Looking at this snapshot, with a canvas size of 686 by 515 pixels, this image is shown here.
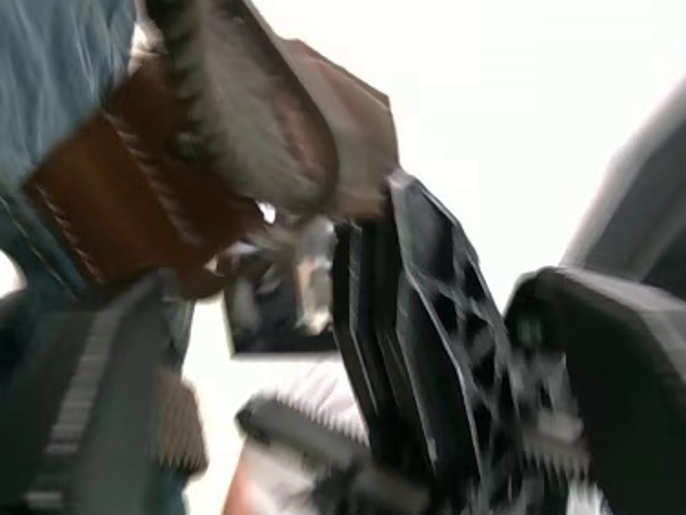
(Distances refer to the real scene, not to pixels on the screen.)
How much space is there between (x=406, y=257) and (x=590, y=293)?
0.041m

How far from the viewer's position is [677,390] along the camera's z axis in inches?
2.75

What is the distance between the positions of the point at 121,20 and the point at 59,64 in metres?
0.100

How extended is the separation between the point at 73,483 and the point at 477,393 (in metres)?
0.092

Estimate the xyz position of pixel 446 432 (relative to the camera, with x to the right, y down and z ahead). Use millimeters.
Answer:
(20, 34, 139)

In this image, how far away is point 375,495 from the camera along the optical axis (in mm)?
141

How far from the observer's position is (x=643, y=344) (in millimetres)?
77

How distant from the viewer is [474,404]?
13.8 cm

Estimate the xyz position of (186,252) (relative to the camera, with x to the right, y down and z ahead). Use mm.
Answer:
(-26, -1, 118)

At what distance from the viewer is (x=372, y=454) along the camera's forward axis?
0.487ft

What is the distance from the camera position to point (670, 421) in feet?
0.230

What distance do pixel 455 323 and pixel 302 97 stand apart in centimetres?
5.1

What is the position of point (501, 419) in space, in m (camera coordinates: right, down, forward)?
(0.031, 0.032, 0.142)

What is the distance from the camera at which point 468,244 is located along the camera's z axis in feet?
0.439

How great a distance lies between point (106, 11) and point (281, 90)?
27.3 centimetres

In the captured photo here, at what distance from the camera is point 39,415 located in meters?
0.064

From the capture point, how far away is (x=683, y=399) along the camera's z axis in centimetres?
6.9

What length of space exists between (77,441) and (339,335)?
0.264ft
